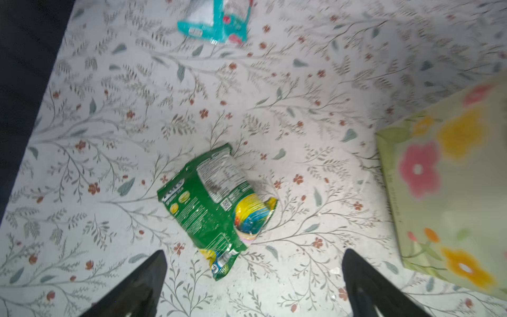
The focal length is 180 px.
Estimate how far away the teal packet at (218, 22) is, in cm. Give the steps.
Real size ≈ 12.6 cm
Edges: (178, 22), (247, 22)
Size in the image = 247 − 178 = 69 px
Distance from the camera = focal length × real size ÷ size in the image = 180 × 12.6 ÷ 69 = 32.9 cm
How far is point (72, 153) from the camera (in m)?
0.295
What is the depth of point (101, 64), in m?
0.333
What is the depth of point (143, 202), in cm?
28.1
